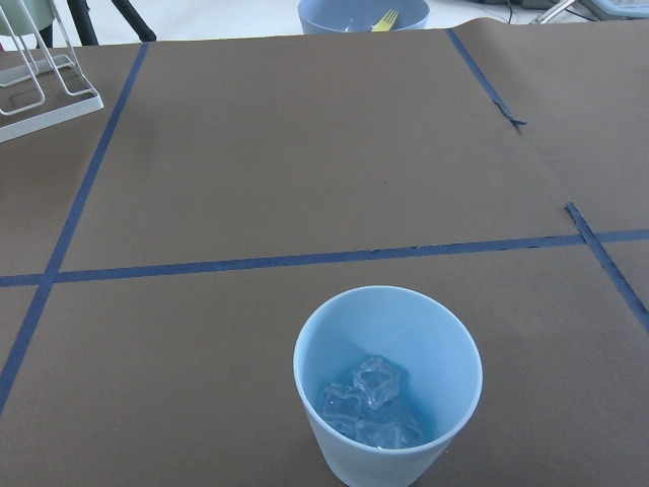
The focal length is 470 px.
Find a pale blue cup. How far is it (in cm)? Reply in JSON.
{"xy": [395, 324], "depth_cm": 23.5}
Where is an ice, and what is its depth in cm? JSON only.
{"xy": [368, 411], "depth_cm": 24.8}
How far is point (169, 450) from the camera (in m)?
0.254
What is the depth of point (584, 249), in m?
0.352
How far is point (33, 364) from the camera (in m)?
0.291
